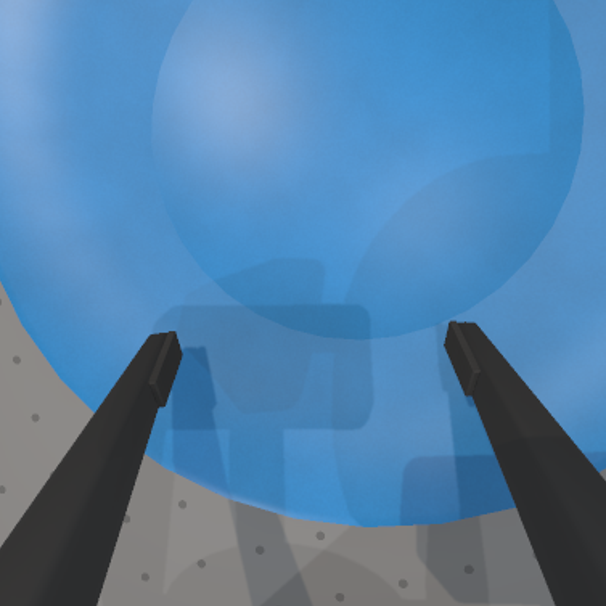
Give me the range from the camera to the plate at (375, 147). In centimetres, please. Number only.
13
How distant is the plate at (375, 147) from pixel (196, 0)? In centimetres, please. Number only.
8
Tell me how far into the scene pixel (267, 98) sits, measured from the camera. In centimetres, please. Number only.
13
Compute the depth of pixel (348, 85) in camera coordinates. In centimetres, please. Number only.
13
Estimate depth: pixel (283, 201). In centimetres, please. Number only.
13
